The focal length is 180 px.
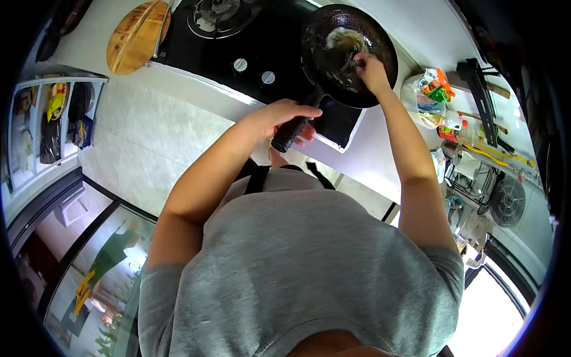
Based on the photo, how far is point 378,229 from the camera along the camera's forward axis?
0.203 meters

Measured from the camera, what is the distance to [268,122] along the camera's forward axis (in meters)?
0.317

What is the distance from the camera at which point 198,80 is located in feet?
1.526

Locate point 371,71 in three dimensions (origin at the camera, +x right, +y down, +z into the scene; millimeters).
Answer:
(216, -256, 351)

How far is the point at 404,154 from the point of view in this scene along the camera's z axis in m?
0.310

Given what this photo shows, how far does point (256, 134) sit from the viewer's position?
317mm

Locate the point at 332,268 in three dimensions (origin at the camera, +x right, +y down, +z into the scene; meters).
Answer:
(0.052, 0.095, 0.169)

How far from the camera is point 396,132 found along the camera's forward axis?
32.2 centimetres

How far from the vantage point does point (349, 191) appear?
1.238 metres

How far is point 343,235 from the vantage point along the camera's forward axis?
199mm

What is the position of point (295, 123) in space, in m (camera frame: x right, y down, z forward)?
(0.027, -0.107, 0.353)

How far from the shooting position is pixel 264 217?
0.701 ft
